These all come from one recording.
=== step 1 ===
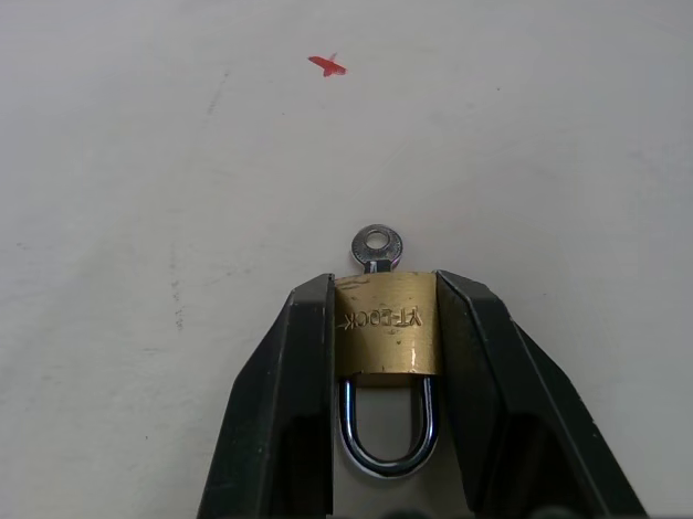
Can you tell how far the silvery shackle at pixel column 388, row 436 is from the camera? 0.093 m.
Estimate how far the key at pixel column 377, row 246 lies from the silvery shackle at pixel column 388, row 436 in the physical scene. Roughly 0.045 m in a straight line.
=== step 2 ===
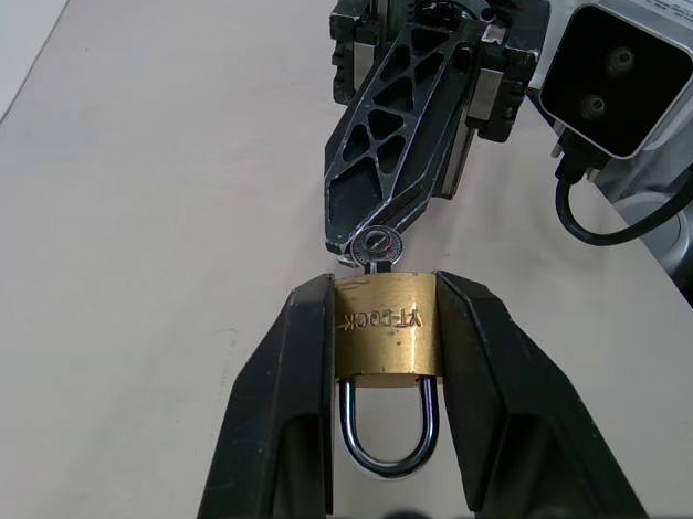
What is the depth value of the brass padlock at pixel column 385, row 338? Maybe 0.091 m.
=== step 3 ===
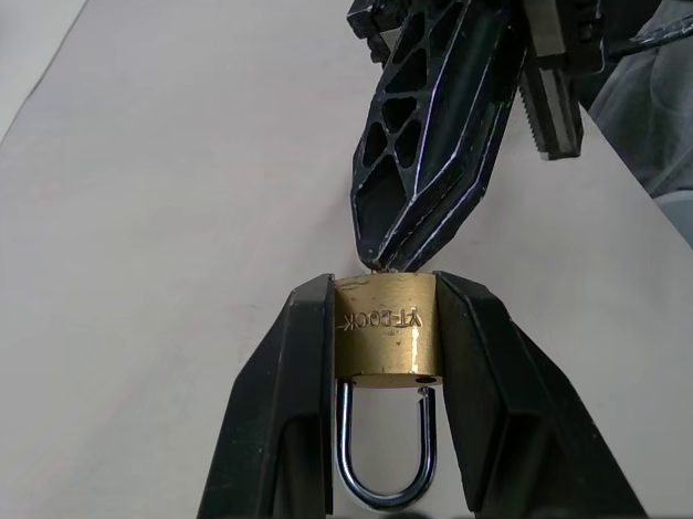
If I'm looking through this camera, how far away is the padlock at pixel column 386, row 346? It's about 0.085 m away.
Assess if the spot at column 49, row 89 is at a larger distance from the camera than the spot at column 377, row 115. yes
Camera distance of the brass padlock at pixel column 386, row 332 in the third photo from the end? That's 0.092 m.
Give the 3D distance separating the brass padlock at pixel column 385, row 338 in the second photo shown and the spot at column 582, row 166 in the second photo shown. Looks like 0.124 m.
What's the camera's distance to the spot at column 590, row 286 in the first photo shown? Roughly 0.105 m from the viewpoint.
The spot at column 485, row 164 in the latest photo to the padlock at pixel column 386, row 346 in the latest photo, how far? I'd say 0.048 m.
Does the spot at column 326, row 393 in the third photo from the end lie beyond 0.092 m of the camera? no
